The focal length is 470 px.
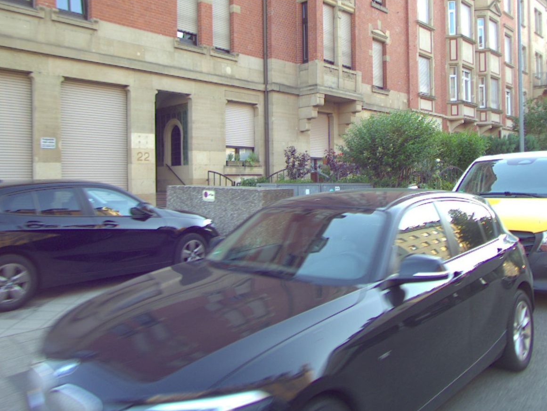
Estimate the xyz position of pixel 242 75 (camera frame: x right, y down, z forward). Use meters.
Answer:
(-1.01, -4.05, 14.88)

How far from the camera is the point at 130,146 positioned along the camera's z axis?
12051 millimetres

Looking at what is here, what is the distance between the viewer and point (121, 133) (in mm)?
12015

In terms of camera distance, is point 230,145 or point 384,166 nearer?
point 384,166

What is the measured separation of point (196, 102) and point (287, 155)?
3.97m

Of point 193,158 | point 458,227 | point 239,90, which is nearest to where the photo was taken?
point 458,227

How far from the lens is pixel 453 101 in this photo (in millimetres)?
26537

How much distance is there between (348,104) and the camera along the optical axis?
18.1m

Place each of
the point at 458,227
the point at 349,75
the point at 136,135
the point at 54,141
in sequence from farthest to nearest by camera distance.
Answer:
the point at 349,75, the point at 136,135, the point at 54,141, the point at 458,227

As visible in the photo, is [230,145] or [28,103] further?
[230,145]

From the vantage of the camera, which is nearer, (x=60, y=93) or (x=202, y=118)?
(x=60, y=93)

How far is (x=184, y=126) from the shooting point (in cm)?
1392

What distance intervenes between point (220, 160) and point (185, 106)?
6.31 feet

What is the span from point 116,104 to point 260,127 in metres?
5.26

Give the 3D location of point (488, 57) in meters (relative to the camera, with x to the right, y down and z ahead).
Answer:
(13.10, -8.77, 29.53)

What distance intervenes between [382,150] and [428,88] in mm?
16850

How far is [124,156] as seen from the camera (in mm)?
12116

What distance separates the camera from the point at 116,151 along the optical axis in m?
11.9

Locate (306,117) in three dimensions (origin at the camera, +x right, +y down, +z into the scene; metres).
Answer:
(1.16, -2.98, 16.51)

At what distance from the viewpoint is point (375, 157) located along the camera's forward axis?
9693 millimetres

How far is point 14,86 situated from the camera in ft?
32.7

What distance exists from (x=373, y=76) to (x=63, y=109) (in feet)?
46.2

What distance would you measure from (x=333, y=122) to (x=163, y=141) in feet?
22.8
